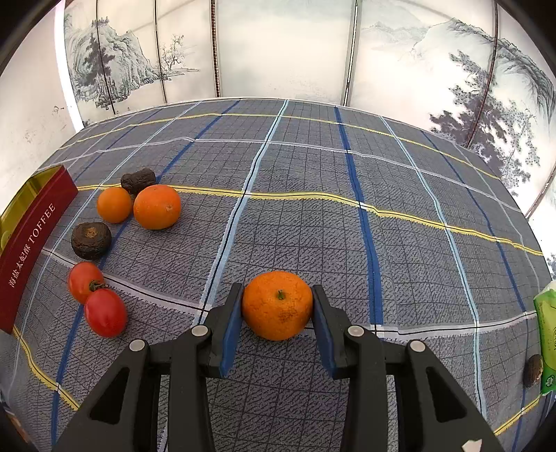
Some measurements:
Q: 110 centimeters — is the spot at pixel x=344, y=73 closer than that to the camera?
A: yep
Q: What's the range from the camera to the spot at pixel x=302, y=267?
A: 13.9 centimeters
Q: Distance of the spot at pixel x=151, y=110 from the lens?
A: 41.2 centimeters
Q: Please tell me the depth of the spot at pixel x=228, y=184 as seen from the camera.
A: 19.6 centimeters
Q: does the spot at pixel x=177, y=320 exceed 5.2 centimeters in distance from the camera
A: yep
